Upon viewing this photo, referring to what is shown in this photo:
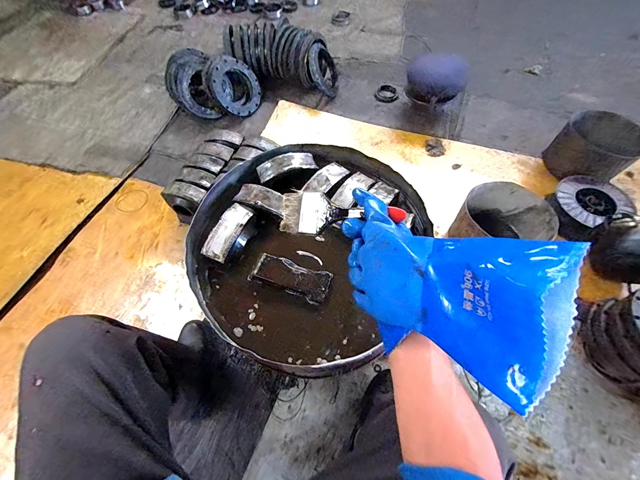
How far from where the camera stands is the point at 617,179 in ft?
4.172

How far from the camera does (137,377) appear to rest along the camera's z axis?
1.606 feet

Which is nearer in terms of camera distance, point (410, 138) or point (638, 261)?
point (638, 261)

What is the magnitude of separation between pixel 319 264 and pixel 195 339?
489mm

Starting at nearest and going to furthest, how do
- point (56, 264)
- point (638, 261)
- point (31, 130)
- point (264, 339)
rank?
point (264, 339) → point (638, 261) → point (56, 264) → point (31, 130)

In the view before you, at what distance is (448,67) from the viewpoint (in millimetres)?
1389

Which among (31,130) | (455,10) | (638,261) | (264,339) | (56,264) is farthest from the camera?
(455,10)

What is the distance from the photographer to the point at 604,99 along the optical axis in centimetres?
154.2

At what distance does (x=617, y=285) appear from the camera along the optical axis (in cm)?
103.4

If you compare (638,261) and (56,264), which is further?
(56,264)

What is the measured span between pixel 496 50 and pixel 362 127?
0.989 m

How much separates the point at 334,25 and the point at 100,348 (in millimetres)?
2120

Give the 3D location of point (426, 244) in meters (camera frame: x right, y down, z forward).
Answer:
(0.115, 0.005, 0.318)

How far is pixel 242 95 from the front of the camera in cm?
144.8

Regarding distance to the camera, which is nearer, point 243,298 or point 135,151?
point 243,298

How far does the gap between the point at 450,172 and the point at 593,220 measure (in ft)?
1.724

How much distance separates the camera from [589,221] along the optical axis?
105.0cm

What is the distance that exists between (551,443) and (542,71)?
182.5 cm

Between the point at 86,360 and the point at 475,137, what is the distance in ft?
5.274

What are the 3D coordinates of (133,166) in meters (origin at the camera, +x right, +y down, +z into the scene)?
(-0.828, -0.327, 1.309)

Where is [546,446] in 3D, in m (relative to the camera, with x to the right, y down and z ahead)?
(0.624, 0.569, 0.811)

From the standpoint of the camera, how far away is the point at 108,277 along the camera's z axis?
1057 millimetres

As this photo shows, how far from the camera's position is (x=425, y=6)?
1.995 metres
